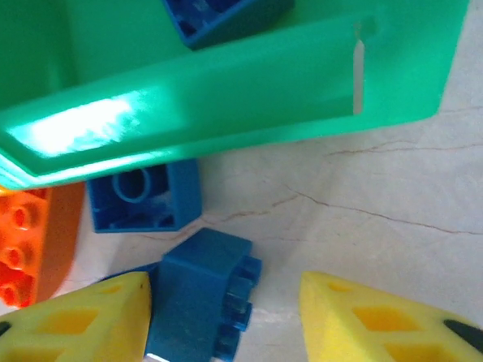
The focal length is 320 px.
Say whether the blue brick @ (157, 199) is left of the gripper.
yes
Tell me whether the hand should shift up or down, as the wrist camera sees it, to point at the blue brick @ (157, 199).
up
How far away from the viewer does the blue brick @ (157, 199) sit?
108 mm
